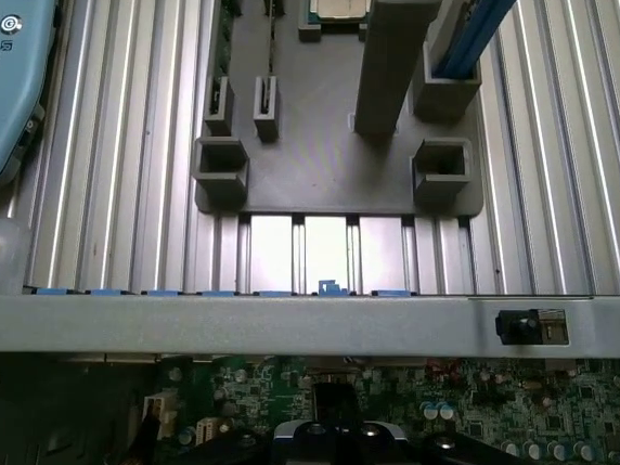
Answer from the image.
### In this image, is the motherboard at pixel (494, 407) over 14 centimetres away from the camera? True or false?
true

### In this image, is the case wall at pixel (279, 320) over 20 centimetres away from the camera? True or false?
false

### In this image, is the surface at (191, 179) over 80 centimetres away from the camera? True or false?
false

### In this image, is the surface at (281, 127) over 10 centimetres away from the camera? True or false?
true

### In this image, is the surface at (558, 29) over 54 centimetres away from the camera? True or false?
false

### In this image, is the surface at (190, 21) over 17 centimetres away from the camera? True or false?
true

